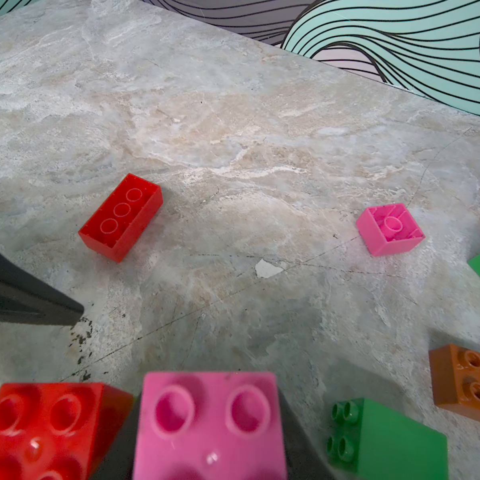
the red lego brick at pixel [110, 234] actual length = 6.6 cm
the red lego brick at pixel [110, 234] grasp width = 3.6 cm
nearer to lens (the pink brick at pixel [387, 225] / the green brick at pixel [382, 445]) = the green brick
